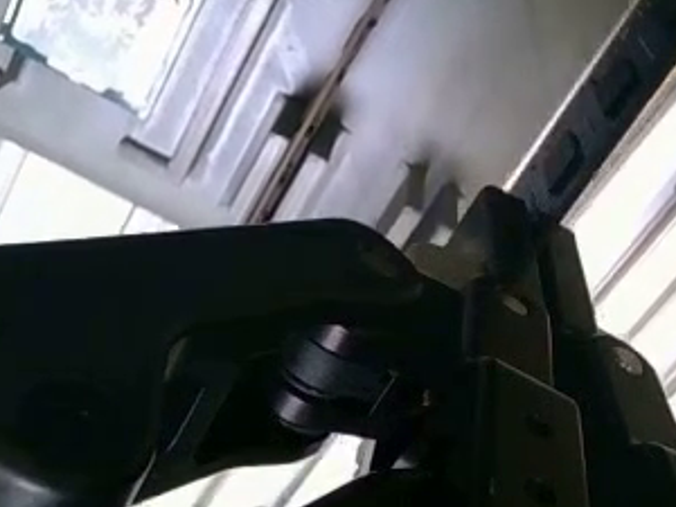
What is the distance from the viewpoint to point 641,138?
0.753 feet

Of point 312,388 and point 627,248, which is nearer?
point 312,388

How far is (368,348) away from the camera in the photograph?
0.107 m

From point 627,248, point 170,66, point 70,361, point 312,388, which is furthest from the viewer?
point 627,248

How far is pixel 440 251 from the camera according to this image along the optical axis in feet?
0.428

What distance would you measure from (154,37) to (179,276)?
5.28 inches

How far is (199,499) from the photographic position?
309 millimetres

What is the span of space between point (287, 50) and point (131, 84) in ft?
0.122

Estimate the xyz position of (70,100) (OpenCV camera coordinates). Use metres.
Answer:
(-0.065, -0.038, 0.235)

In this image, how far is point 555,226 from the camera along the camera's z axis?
14.2 centimetres

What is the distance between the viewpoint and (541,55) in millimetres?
217

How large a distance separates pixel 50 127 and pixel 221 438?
160 mm

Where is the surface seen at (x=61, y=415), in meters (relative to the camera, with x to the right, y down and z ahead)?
(-0.022, 0.013, 0.075)

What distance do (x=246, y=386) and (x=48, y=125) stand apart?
157 millimetres

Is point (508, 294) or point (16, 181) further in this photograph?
point (16, 181)

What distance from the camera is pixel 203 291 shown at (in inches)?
3.68

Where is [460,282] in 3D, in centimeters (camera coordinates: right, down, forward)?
(1.7, 0.4, 12.1)

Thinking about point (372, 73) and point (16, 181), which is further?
point (16, 181)

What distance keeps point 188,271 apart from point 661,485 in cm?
5.4

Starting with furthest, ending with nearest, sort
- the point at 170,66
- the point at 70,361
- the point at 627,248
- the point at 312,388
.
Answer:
the point at 627,248, the point at 170,66, the point at 312,388, the point at 70,361

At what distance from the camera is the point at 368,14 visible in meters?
0.217

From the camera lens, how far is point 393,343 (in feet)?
0.358
